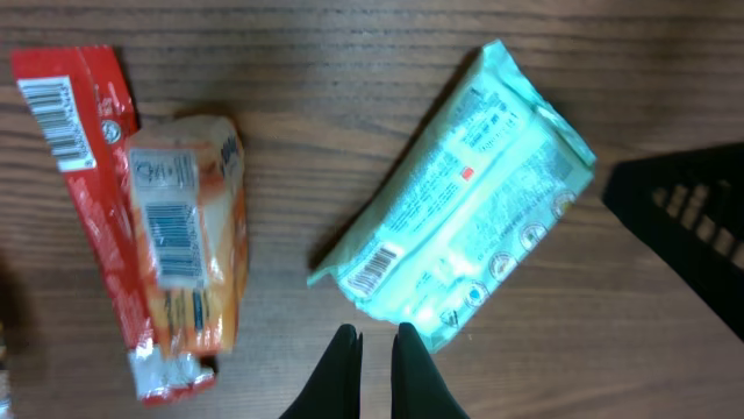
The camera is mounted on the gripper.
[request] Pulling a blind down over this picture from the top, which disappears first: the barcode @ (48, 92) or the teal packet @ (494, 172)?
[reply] the barcode
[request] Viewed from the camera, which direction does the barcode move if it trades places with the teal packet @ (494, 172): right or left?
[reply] right
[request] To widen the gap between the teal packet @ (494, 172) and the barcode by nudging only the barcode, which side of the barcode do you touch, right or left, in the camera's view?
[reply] right
